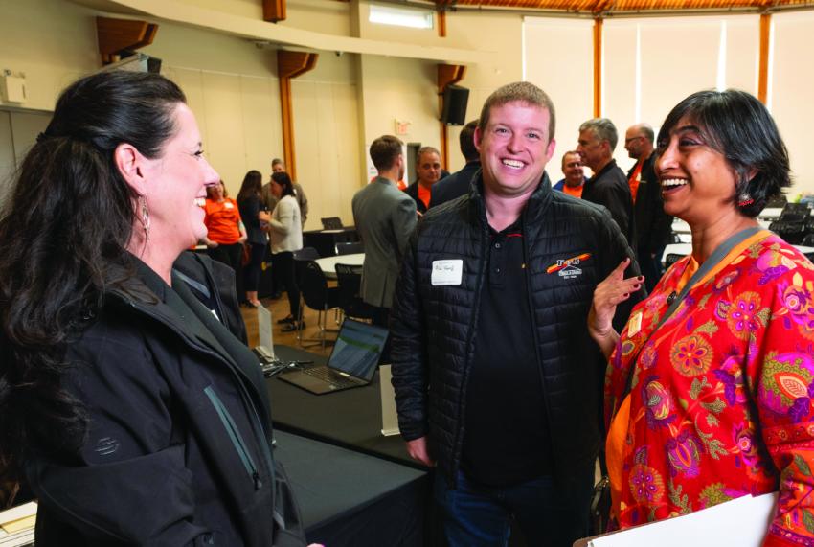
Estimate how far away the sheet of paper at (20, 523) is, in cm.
153.7
